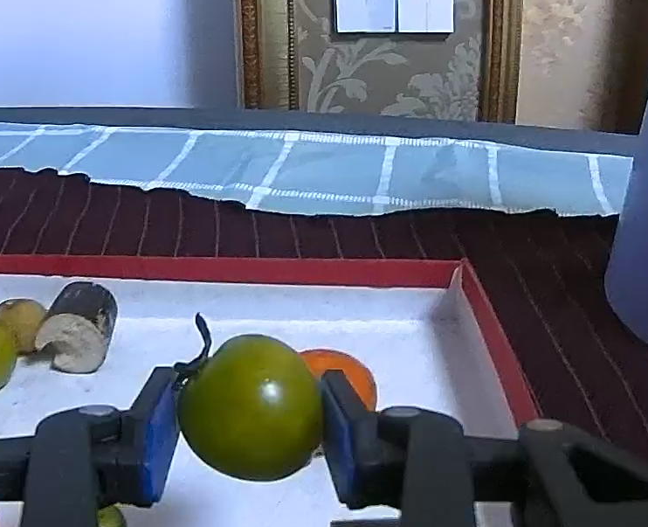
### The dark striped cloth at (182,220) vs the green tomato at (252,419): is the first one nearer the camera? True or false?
false

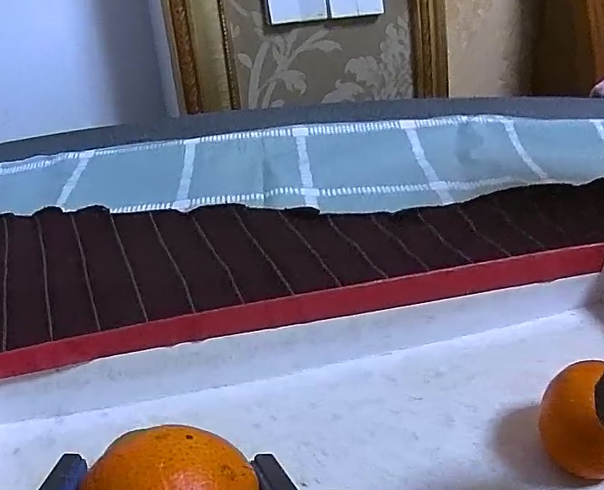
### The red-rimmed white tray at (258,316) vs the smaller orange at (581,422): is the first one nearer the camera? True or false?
false

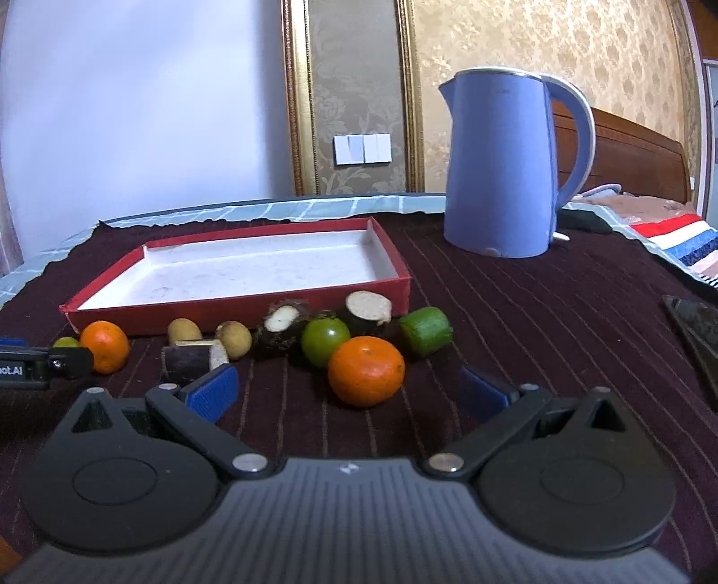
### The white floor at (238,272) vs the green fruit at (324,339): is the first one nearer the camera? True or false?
false

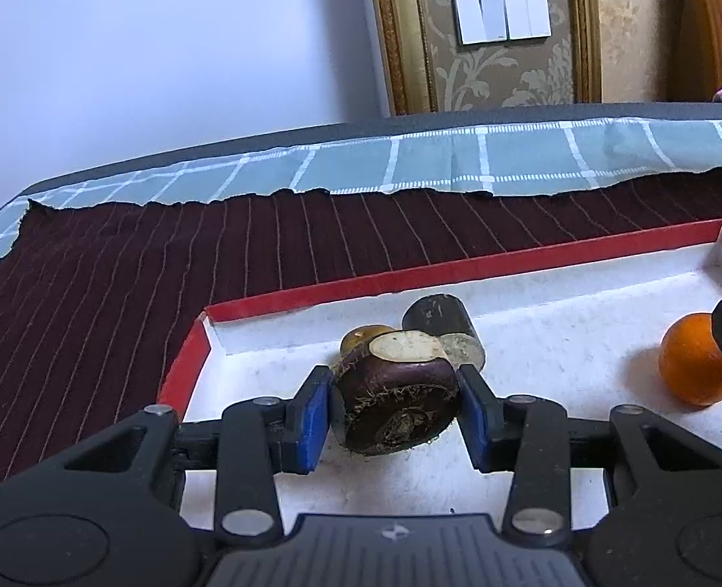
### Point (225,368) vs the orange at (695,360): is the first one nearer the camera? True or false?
false

